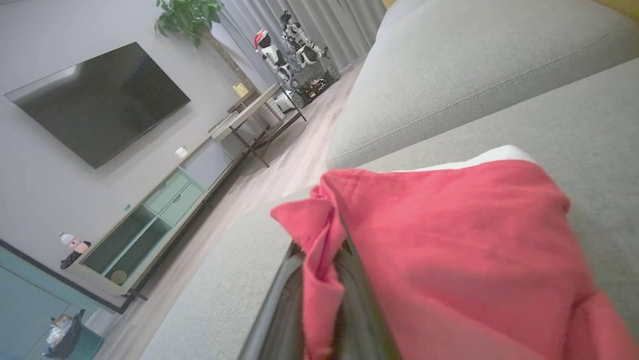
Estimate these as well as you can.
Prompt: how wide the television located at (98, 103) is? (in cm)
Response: roughly 74.9 centimetres

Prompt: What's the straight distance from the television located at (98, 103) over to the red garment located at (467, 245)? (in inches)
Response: roughly 110.4 inches

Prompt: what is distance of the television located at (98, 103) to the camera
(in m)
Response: roughly 1.986 metres

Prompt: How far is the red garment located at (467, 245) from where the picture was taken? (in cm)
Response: roughly 11.0 centimetres

